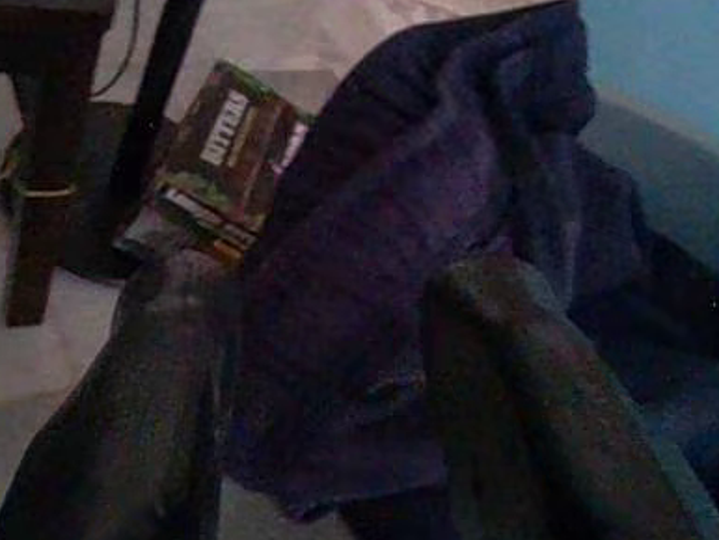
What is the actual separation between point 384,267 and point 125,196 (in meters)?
0.809

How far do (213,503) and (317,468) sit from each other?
149 millimetres

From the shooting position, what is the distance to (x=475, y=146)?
0.256 metres

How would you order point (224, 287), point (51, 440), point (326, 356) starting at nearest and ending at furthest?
point (51, 440)
point (224, 287)
point (326, 356)

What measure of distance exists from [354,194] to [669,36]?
33.1cm

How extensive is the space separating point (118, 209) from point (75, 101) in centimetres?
38.8

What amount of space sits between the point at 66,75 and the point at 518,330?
1.851 feet

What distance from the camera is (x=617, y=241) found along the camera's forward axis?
13.35 inches

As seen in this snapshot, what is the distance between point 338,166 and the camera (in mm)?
252

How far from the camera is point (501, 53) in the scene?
31.6cm

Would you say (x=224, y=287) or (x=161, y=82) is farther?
(x=161, y=82)

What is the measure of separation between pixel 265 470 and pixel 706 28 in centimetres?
39.4

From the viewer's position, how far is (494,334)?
0.079 m

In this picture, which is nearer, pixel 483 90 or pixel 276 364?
pixel 276 364

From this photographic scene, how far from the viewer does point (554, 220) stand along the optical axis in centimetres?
26.1

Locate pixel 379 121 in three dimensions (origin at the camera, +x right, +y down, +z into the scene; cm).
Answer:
(0.6, -5.1, 25.8)

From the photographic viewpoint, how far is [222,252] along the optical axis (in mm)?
891

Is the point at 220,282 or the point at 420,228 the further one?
the point at 420,228

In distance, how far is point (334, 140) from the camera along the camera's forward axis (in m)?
0.258

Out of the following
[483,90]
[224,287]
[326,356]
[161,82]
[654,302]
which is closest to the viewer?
[224,287]

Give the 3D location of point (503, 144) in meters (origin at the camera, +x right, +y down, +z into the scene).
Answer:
(0.050, -0.045, 0.272)

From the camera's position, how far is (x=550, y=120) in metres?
0.349

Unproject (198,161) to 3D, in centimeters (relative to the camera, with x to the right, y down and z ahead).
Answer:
(-19.2, -12.9, 87.0)
